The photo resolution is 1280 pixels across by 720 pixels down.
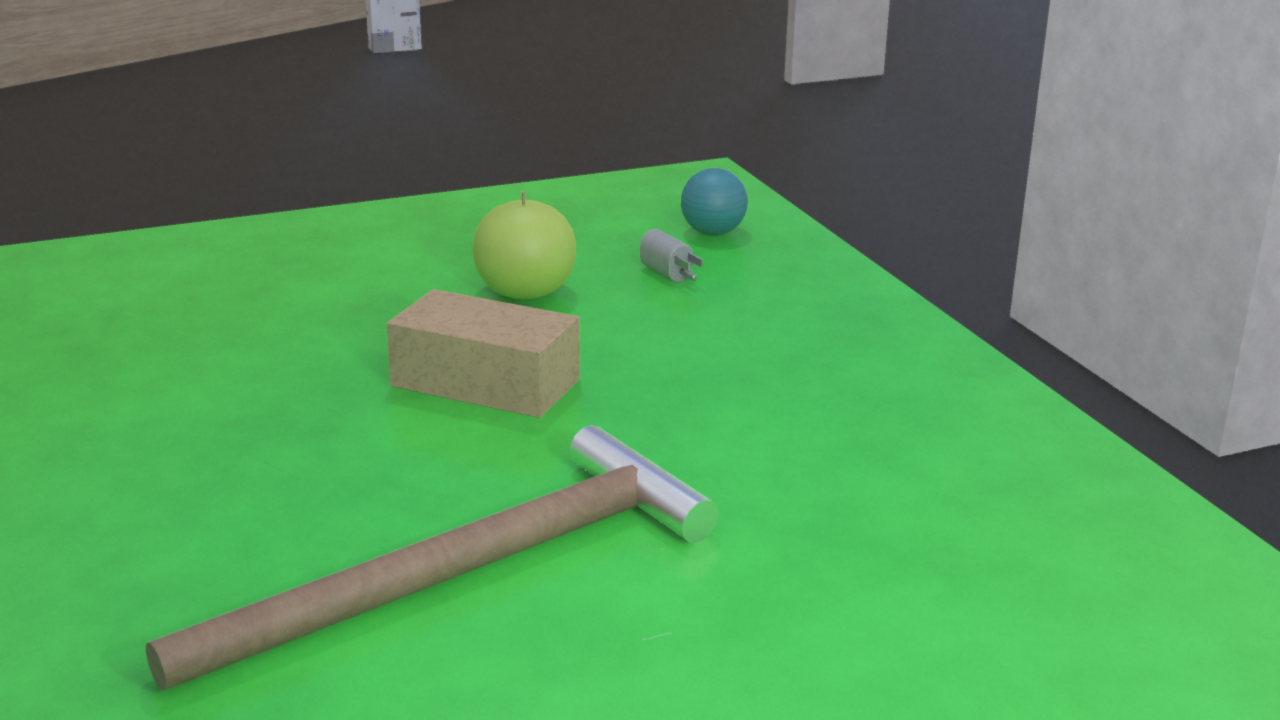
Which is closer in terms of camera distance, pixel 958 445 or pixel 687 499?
pixel 687 499

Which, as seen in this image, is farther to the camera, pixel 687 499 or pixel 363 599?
pixel 687 499

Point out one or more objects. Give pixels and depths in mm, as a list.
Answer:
- box (484, 352): 1017 mm
- plug (668, 256): 1214 mm

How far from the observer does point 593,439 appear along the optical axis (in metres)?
0.945

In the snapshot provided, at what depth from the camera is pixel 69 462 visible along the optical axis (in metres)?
0.962

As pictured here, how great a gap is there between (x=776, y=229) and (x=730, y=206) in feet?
0.213

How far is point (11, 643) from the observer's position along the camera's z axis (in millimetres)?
796

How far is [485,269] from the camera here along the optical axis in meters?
1.166

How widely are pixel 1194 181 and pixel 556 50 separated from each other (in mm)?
2453

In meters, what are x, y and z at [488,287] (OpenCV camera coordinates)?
(-0.118, -0.057, 1.215)

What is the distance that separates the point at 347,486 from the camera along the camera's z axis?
94.1 centimetres

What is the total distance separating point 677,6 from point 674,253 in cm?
385.8

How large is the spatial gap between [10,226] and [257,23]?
1525mm

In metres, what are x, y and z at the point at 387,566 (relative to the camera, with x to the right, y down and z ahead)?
(-0.133, 0.109, 0.820)

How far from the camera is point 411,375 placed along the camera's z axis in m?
1.048

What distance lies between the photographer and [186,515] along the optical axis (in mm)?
909

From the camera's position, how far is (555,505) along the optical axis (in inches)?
34.58

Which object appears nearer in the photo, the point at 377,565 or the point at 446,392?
the point at 377,565
